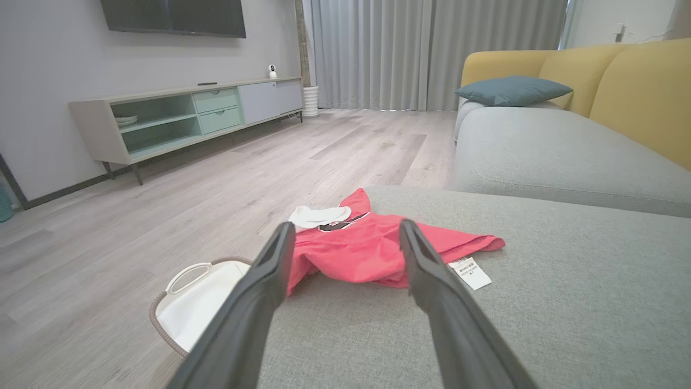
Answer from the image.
So how far away from us is the basket at [194, 302] in this picture in centimetres?
Answer: From the lens, the basket at [194, 302] is about 65 cm away.
Need depth of the TV cabinet at [183, 116] from the camera. I need it in centimetres.
Answer: The z-distance from the camera to the TV cabinet at [183, 116] is 180 cm.
depth check: pixel [595, 69] vs pixel [465, 242], which is farther
Answer: When pixel [595, 69] and pixel [465, 242] are compared by camera distance, the farther is pixel [595, 69].
Could you work out the distance between the basket at [194, 302] and the TV cabinet at [183, 116] in centimetres?
Answer: The segment joining the basket at [194, 302] and the TV cabinet at [183, 116] has a length of 161 cm.
What's the range from the camera to the garment at [356, 254] in centimetres?
Answer: The distance from the camera to the garment at [356, 254] comes out to 30 cm.
How far away does pixel [356, 176] sit from the point where this was shot in centimetres?
Answer: Along the camera's viewing axis, pixel [356, 176] is 157 cm out.
From this vantage point, how far off is pixel [264, 71] in centimetres?
Answer: Pixel [264, 71] lies at roughly 288 cm from the camera.
Which of pixel [394, 312] and pixel [586, 109] is at the front, depth-wise?
Answer: For pixel [394, 312] versus pixel [586, 109], closer to the camera is pixel [394, 312].
